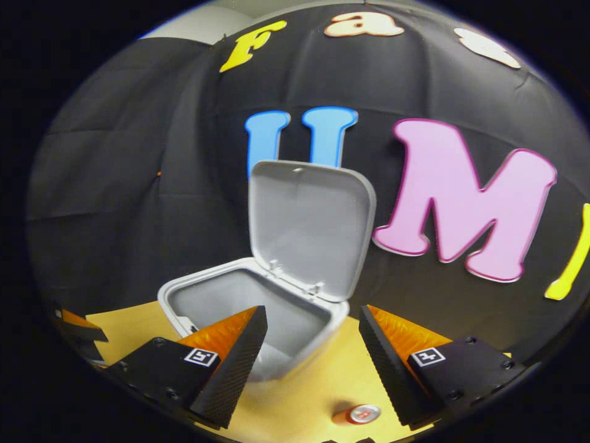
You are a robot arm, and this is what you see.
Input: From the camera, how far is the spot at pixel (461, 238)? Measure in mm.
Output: 270
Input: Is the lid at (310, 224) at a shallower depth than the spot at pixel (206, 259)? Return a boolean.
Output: true
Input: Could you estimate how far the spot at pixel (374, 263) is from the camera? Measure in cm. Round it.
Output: 40
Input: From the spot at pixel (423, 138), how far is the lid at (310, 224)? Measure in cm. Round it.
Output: 28
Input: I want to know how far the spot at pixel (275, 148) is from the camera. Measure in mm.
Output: 444
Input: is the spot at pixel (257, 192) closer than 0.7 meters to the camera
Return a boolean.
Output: true
